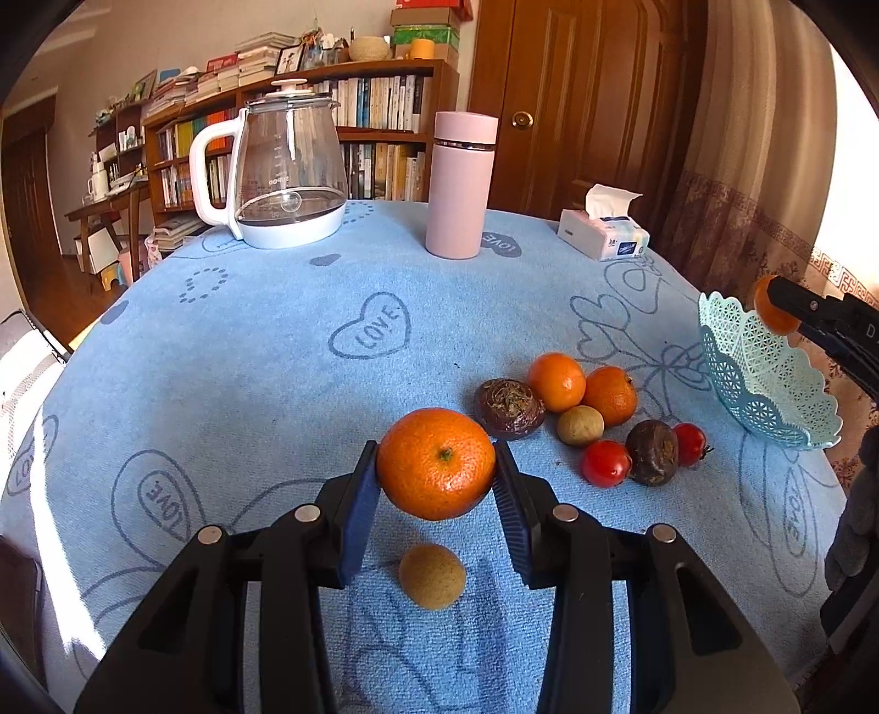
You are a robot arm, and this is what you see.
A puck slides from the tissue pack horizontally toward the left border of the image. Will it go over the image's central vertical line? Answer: yes
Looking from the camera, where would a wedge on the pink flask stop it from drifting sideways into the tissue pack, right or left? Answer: right
